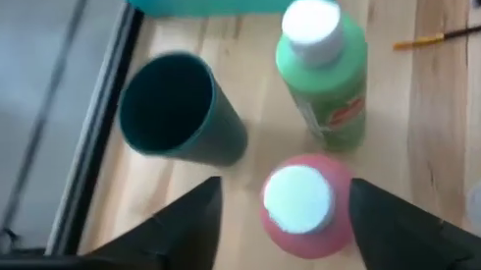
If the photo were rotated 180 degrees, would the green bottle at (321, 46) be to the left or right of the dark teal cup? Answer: left
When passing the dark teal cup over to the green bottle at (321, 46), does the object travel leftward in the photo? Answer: no
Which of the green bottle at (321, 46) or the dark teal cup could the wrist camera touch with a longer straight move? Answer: the dark teal cup
